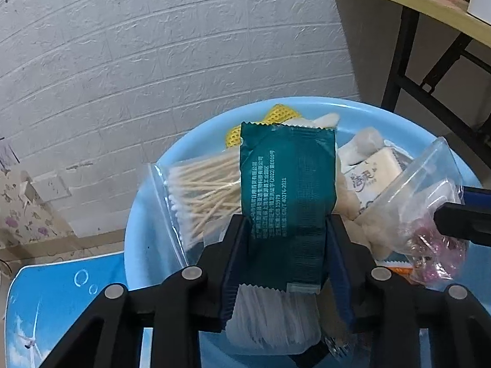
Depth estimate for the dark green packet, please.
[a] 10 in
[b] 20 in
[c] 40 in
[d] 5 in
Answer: [d] 5 in
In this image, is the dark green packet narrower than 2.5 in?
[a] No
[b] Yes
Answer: [b] Yes
